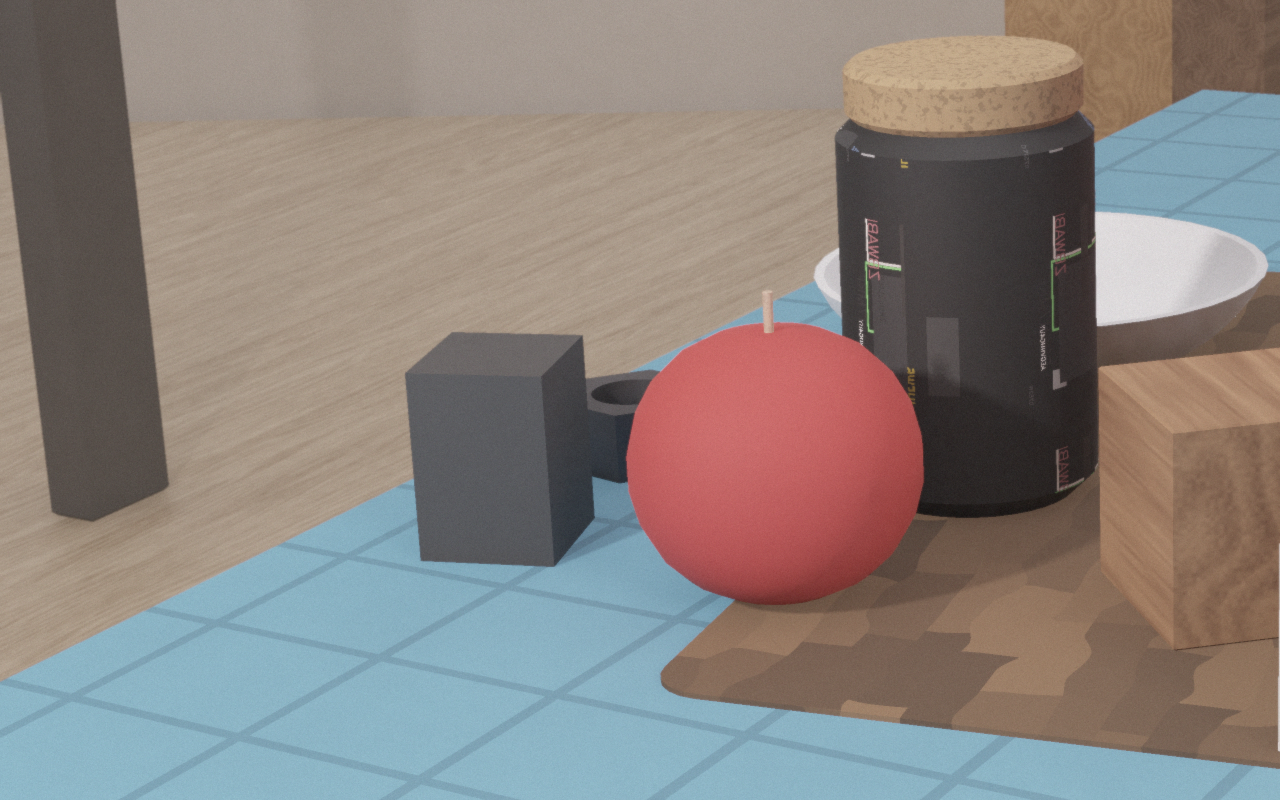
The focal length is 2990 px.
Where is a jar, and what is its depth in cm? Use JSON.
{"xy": [976, 260], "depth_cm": 77.5}
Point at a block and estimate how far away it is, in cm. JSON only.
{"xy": [500, 448], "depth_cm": 78.3}
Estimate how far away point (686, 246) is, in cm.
366.6
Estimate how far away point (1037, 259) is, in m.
0.778
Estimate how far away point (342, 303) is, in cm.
350.4
